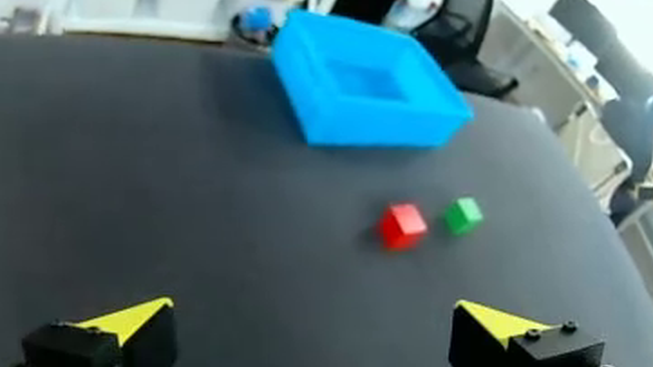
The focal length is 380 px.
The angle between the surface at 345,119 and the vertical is 2°.
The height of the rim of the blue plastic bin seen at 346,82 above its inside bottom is 0.064 metres.
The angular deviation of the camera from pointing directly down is 47°.
